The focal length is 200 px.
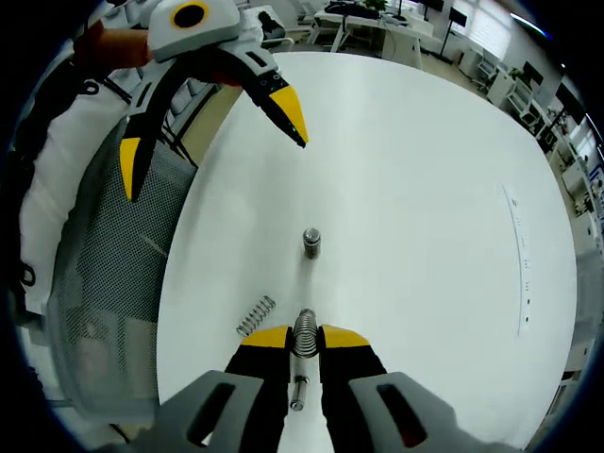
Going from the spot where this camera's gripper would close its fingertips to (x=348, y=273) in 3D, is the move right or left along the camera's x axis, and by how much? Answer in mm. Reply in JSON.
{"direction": "right", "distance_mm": 42}

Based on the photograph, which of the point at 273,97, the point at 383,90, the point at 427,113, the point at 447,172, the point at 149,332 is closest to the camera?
the point at 273,97

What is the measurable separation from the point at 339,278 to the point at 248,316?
107 mm

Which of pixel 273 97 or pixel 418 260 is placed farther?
pixel 418 260

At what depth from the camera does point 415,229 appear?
0.223 meters

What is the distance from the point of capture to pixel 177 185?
0.262 m

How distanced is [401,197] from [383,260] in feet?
0.299

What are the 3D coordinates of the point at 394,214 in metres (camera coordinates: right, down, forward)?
(0.111, -0.024, 0.231)

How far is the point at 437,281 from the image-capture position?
199mm

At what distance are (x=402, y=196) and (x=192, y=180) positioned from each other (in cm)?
30.7

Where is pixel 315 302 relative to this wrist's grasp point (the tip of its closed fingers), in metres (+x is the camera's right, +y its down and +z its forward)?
(0.006, 0.011, 0.075)

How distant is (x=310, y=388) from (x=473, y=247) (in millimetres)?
279

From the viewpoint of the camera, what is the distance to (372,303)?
197 mm

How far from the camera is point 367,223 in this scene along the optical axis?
0.228 metres

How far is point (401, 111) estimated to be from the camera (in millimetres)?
305

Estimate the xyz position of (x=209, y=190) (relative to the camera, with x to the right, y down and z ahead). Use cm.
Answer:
(-13.8, -6.2, 25.6)

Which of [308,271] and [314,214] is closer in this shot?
[308,271]

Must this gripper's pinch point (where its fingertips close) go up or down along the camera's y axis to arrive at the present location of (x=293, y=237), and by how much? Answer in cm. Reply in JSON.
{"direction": "up", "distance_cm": 5.7}

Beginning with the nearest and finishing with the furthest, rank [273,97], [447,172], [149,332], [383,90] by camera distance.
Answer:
1. [273,97]
2. [149,332]
3. [447,172]
4. [383,90]

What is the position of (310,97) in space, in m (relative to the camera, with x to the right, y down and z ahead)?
(0.007, -0.265, 0.322)

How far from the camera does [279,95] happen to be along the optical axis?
117mm

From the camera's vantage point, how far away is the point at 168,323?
194 mm

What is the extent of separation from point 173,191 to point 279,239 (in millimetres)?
195

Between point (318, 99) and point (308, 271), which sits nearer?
point (308, 271)

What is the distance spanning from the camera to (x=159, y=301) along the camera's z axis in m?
0.235

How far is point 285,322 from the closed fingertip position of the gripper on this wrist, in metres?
0.081

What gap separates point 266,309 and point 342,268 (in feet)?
0.303
